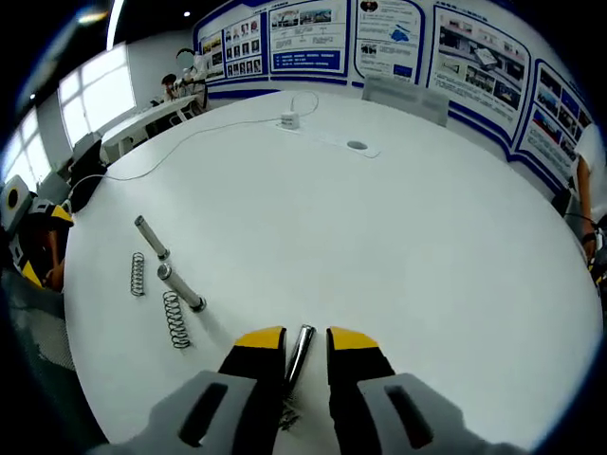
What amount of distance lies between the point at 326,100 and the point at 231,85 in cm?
317.9

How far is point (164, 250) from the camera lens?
178 millimetres

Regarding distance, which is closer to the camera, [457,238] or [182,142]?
[457,238]

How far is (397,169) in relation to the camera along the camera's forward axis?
30.5 cm

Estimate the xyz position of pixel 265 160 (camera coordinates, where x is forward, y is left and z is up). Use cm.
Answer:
(31.1, 7.0, 12.2)

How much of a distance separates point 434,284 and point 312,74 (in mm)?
2515

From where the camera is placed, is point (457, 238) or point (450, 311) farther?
point (457, 238)

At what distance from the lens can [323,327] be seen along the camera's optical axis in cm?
14.3

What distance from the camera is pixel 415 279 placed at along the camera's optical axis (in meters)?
0.169

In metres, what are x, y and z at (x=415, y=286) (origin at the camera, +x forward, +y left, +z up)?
(0.164, -0.102, -0.049)

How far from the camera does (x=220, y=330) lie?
0.137 metres

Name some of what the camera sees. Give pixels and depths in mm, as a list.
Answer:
- tilted pin [302,348]: 126 mm

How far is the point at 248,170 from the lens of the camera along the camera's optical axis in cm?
29.3

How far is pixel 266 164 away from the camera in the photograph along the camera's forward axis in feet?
0.993

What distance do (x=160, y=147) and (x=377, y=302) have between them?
622 mm

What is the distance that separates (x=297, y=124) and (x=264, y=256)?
0.349 m

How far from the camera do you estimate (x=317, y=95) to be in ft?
2.533

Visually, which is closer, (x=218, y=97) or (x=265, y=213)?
(x=265, y=213)
